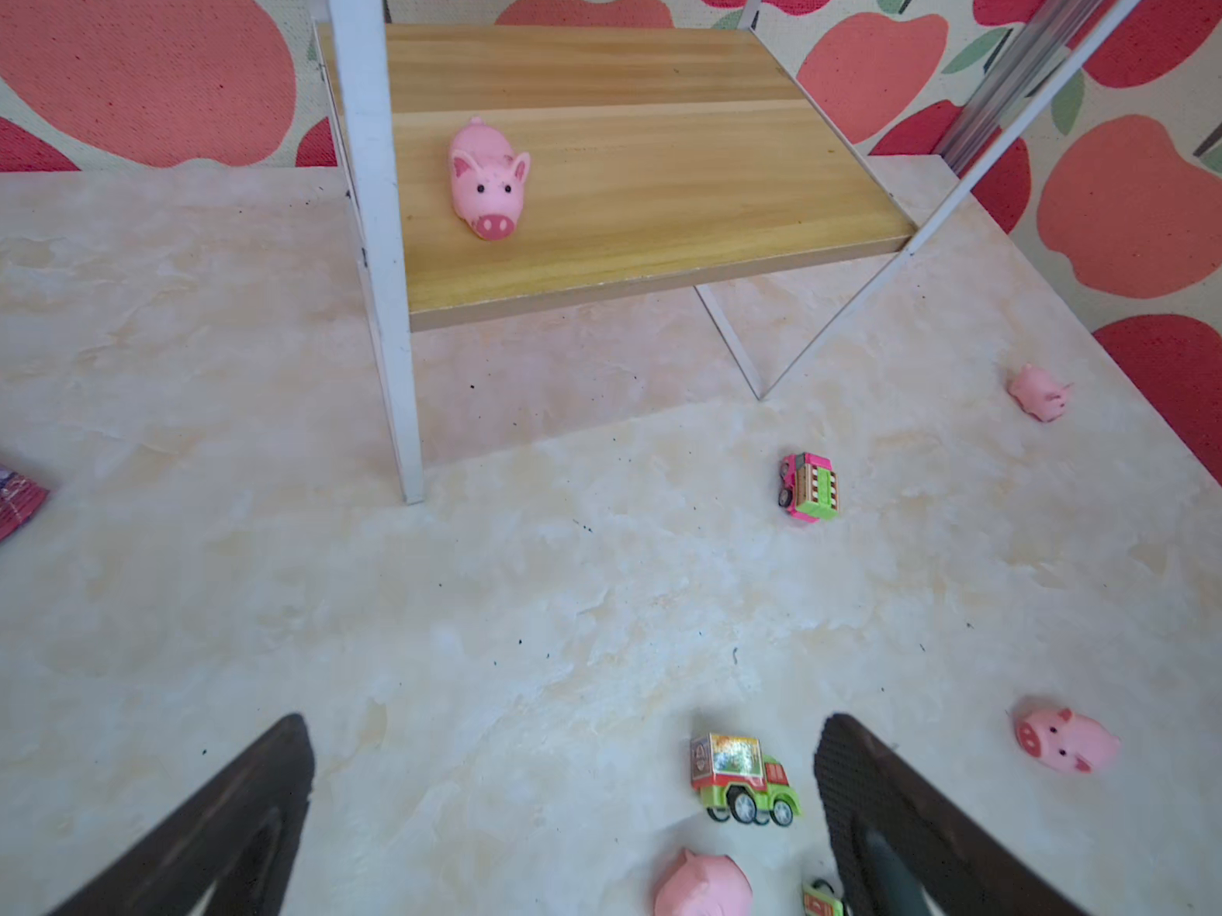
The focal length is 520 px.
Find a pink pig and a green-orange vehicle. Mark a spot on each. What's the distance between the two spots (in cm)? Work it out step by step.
Pink pig: at (488, 171), depth ≈ 21.1 cm
Green-orange vehicle: at (742, 785), depth ≈ 26.9 cm
Gap in the image plane ≈ 29.5 cm
Depth gap = 26.9 - 21.1 = 5.8 cm
Total distance = sqrt(gap in the image plane^2 + depth gap^2) = sqrt(29.5^2 + 5.8^2) = 30.1 cm
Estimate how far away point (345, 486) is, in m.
0.33
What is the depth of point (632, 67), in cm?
31.7
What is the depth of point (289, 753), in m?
0.09
